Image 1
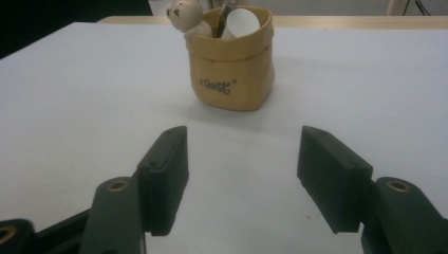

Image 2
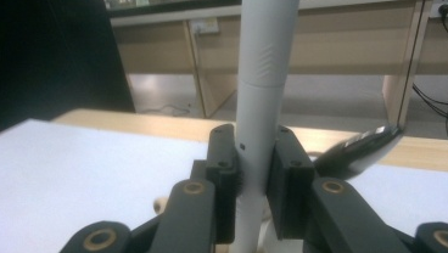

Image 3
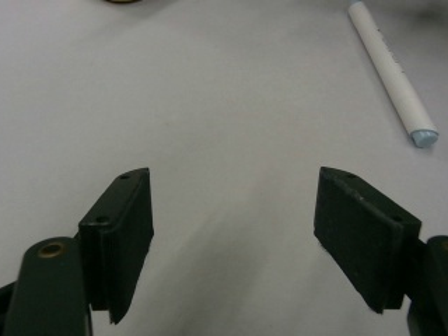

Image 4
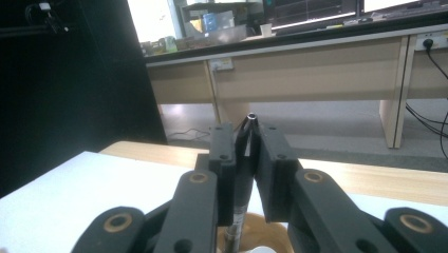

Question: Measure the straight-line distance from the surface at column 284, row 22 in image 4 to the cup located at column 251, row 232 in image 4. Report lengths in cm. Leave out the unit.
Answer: 229.3

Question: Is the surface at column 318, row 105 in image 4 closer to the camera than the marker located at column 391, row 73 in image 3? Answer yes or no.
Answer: No.

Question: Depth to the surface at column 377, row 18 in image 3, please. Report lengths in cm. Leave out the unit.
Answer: 25.9

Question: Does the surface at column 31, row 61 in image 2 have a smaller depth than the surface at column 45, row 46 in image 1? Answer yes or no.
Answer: No.

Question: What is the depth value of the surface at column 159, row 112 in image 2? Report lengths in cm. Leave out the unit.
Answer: 211.6

